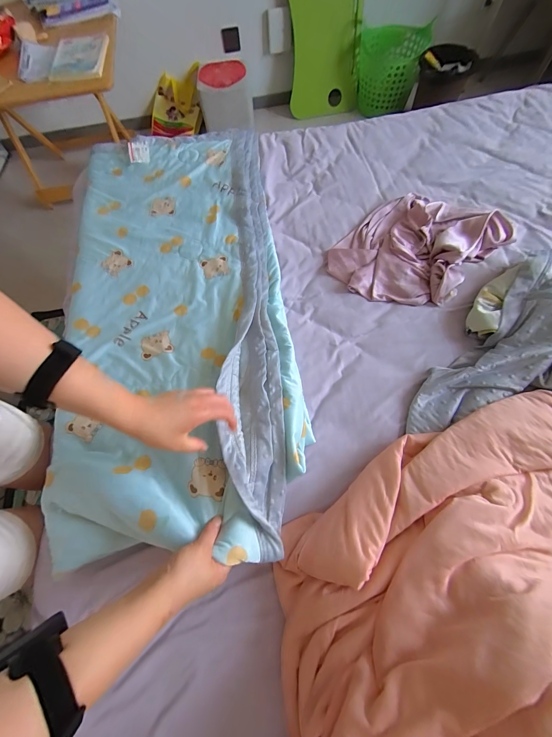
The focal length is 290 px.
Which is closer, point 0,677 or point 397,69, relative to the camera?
point 0,677

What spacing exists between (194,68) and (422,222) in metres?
1.485

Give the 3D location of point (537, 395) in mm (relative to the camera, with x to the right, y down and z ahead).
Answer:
(459, 47, 517)

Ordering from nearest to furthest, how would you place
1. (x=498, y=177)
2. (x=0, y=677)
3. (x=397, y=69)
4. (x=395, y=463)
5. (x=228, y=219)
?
1. (x=0, y=677)
2. (x=395, y=463)
3. (x=228, y=219)
4. (x=498, y=177)
5. (x=397, y=69)

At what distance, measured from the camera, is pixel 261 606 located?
448 mm

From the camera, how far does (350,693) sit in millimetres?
336

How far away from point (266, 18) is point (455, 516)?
7.196ft

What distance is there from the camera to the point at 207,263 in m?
0.642

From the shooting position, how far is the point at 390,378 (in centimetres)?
58.3

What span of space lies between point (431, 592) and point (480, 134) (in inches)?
45.92

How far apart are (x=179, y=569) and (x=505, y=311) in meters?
0.710

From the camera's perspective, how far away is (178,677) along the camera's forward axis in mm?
424

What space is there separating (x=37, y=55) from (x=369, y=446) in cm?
168.1

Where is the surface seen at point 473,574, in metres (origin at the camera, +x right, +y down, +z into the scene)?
(0.250, 0.261, 0.372)

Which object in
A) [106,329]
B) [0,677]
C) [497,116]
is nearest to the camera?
[0,677]

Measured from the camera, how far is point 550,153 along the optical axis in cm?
82.8

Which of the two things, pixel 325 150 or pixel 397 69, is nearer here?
pixel 325 150

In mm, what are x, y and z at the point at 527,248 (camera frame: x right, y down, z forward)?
(596, -284, 699)

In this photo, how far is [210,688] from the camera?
41.9cm

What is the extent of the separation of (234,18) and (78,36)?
867 mm

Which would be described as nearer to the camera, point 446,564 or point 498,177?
point 446,564

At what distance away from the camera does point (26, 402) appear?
0.309 metres

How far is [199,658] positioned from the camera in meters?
0.433
